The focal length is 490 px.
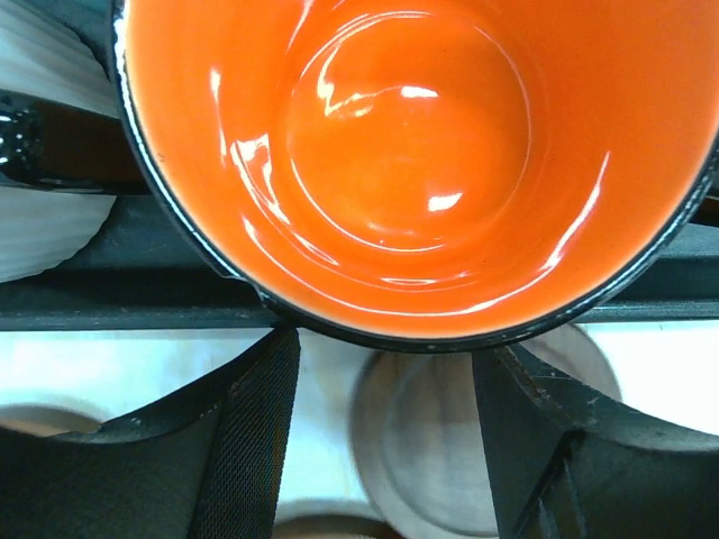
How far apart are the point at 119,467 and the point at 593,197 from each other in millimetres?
83

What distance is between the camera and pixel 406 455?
0.16 meters

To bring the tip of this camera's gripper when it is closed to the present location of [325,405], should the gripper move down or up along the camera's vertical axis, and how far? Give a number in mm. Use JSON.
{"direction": "down", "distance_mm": 26}

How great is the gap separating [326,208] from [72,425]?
0.399 ft

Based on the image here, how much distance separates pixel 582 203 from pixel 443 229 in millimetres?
38

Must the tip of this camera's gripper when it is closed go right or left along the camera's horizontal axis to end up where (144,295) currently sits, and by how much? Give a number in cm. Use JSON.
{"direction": "left", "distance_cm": 7.1}

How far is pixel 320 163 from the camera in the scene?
12.1cm

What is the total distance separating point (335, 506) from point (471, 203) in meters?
0.12

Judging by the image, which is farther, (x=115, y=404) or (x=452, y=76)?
(x=115, y=404)

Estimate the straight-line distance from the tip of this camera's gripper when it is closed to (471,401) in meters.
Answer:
0.04

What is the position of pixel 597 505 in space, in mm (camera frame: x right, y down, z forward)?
(32, 32, 63)

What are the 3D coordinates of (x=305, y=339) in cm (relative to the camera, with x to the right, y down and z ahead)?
(-1.8, 2.3, 16.1)

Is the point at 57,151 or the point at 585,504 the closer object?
the point at 585,504

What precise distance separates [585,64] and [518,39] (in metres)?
0.02

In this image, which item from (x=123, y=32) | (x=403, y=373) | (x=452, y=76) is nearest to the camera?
(x=123, y=32)

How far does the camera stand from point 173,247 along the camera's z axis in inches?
6.21

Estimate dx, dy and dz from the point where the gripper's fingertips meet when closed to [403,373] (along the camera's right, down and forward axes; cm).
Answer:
(0.7, 1.5, 1.1)

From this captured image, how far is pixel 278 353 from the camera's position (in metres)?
0.12

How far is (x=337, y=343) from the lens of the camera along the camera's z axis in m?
0.16

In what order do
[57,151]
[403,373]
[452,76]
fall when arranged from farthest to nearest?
[403,373] > [452,76] > [57,151]

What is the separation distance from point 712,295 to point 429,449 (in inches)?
3.89

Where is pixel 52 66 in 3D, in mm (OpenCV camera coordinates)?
(-77, -51, 124)

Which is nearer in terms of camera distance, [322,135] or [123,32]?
[123,32]

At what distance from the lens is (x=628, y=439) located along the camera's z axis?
59 mm

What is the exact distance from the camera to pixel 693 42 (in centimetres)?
6.9

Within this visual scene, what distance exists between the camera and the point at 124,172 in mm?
114

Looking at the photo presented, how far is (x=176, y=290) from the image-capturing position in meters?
0.15
